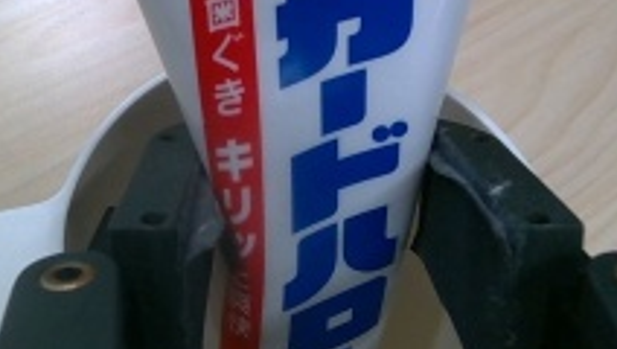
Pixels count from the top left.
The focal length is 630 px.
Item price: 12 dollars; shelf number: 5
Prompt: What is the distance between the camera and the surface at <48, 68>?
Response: ~23 centimetres

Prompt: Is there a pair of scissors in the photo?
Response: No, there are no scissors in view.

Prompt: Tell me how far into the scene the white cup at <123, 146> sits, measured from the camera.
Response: ~9 centimetres

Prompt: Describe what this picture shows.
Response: A dark gripper's two jaws are on either side of a white tube with blue and red Japanese print, with a round white container behind it on a light wood-look surface.

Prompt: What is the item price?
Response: The item price is 12 dollars.

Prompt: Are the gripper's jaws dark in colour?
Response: Yes, they are dark.

